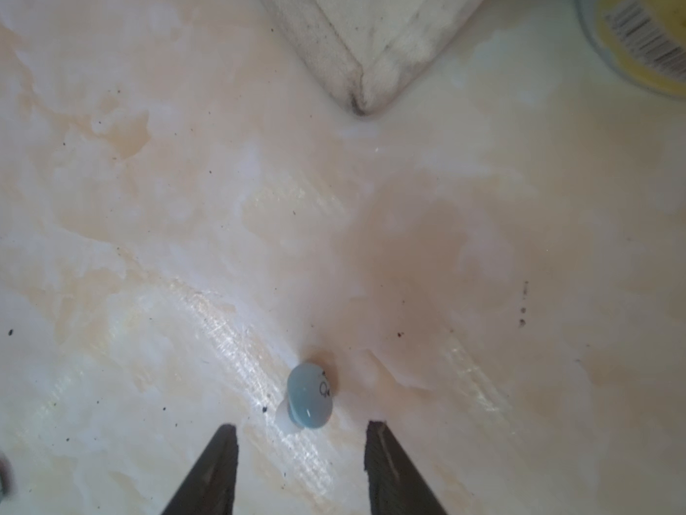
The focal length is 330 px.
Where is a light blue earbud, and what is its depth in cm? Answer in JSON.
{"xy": [307, 386], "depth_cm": 11.6}
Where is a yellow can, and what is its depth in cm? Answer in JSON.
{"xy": [675, 29], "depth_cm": 8.0}
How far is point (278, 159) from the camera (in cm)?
12.4
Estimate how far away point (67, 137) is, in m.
0.14
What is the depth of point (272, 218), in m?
0.13
